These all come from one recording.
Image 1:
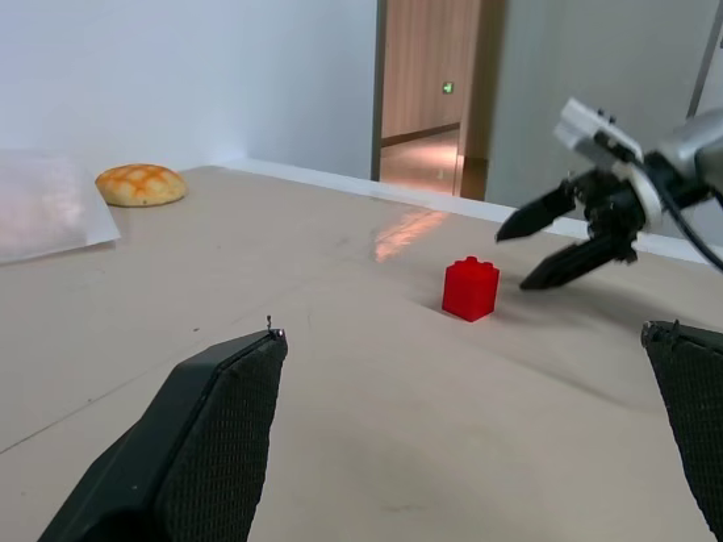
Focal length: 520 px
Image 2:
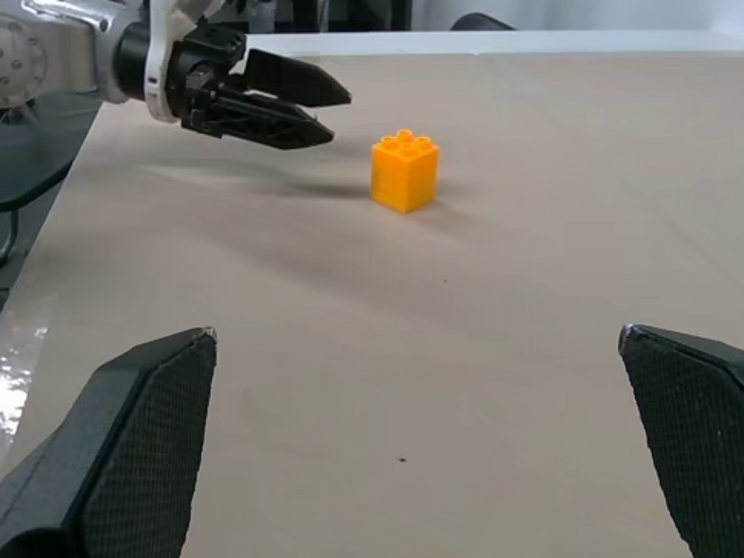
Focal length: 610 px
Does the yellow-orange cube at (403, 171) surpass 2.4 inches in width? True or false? false
